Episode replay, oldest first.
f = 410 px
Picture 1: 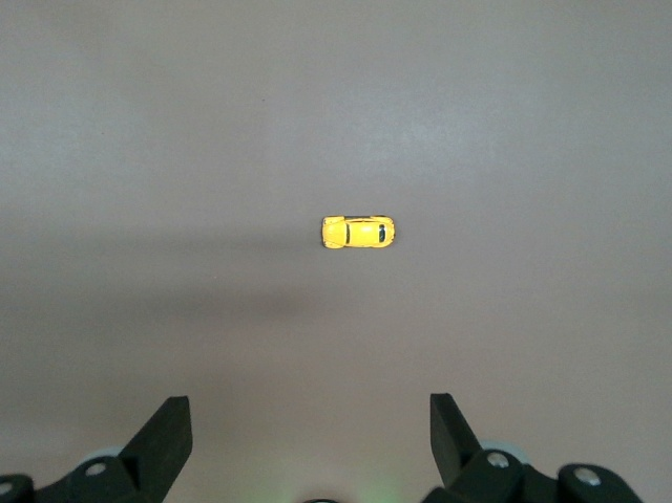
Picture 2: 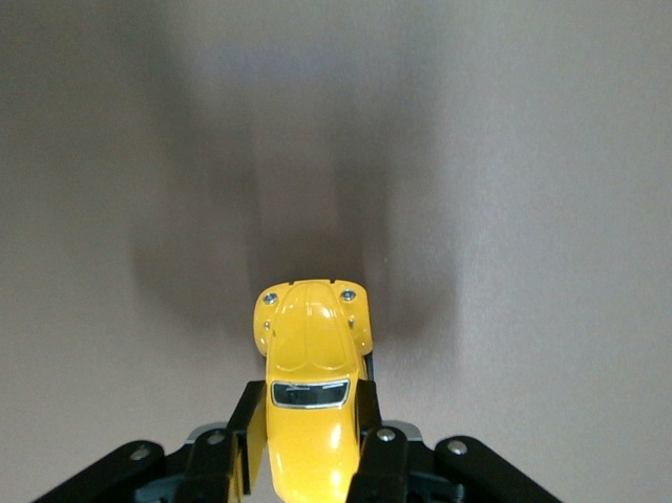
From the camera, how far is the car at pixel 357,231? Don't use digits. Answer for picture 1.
Five hundred seventy-five millimetres
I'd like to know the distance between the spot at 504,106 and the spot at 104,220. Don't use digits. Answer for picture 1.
Six hundred twenty-two millimetres
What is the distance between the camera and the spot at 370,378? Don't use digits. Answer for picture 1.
Six hundred sixty-two millimetres
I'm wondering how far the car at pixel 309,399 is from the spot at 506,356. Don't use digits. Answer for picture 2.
Eighty-seven millimetres
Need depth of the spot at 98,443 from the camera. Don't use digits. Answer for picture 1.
Six hundred eighty-eight millimetres
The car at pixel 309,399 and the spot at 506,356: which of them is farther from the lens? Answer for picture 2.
The spot at 506,356
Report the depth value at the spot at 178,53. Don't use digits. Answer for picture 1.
Five hundred seventy-seven millimetres
